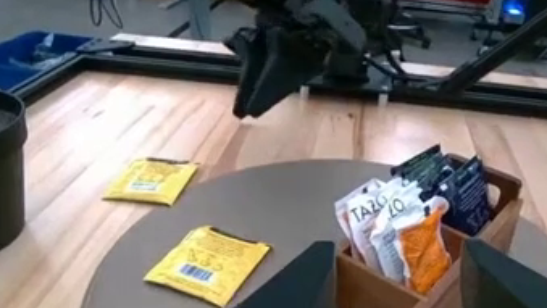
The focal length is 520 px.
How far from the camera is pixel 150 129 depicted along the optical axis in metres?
0.616

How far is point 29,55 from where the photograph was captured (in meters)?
2.930

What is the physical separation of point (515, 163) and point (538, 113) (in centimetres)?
16.1

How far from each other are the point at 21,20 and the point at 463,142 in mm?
3396

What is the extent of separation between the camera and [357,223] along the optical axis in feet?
1.101

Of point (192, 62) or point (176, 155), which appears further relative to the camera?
point (192, 62)

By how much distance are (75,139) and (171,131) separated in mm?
99

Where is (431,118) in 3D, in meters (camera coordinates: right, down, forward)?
(0.208, -0.047, 0.667)

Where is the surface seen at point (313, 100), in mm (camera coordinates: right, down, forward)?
(56, -71, 706)

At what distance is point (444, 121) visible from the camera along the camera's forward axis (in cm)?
65.8

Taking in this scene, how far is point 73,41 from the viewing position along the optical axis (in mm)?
3131

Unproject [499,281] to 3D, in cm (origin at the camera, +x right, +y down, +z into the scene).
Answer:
(3.6, 2.1, 7.9)

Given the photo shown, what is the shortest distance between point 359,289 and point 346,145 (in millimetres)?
277

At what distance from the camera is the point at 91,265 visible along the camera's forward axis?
0.409 metres

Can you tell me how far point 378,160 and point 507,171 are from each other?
0.144 m

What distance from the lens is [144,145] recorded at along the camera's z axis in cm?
58.0

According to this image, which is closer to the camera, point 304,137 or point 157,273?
point 157,273

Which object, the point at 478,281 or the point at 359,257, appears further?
the point at 359,257

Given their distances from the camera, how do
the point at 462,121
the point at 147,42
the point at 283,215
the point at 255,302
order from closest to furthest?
1. the point at 255,302
2. the point at 283,215
3. the point at 462,121
4. the point at 147,42

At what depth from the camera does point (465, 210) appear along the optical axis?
0.370m

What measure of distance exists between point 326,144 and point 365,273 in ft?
0.928

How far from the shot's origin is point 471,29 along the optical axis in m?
3.779

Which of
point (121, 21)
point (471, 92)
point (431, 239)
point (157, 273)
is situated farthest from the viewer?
point (121, 21)
